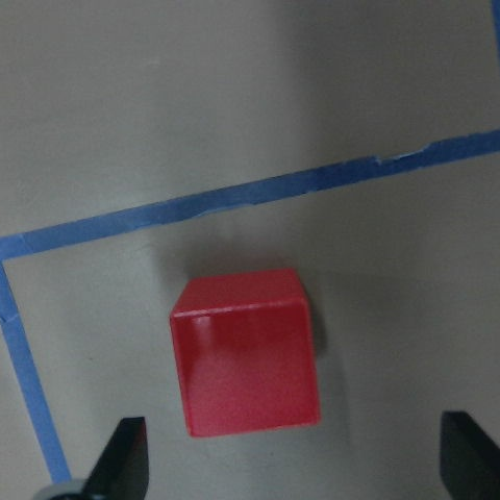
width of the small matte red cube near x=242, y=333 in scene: 5 centimetres.
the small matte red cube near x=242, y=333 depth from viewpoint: 17 centimetres.
